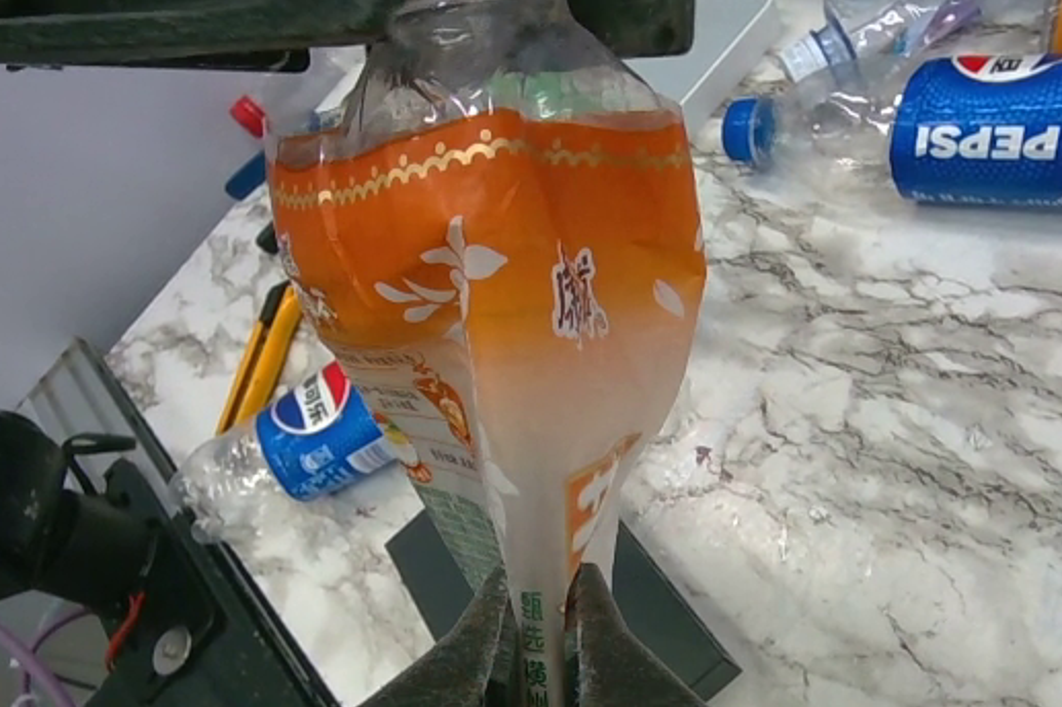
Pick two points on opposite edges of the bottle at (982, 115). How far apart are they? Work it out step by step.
Actual size ≈ 5.8 cm
Endpoints: (978, 56), (989, 204)
Size in pixels = √((989 - 978)² + (204 - 56)²) = 148 px
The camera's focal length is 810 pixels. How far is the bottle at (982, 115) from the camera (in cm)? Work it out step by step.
Distance from the camera = focal length · actual size / size in pixels = 810 · 5.8 / 148 = 31.7 cm
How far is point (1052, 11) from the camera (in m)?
0.321
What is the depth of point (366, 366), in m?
0.116
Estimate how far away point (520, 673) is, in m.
0.112
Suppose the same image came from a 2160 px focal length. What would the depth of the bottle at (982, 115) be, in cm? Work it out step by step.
Distance from the camera = focal length · actual size / size in pixels = 2160 · 5.8 / 148 = 84.6 cm
